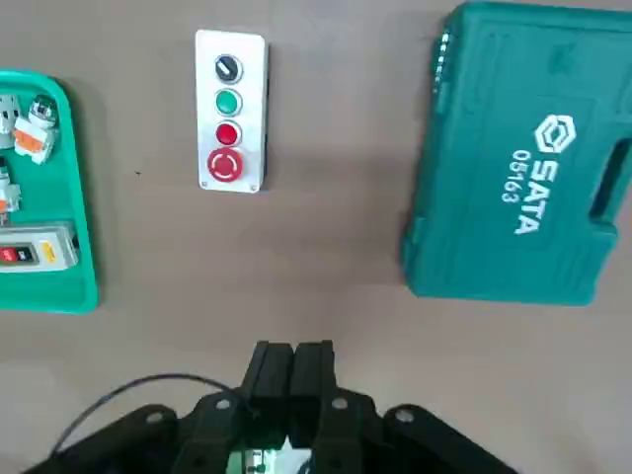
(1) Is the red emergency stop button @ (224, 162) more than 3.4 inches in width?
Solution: No
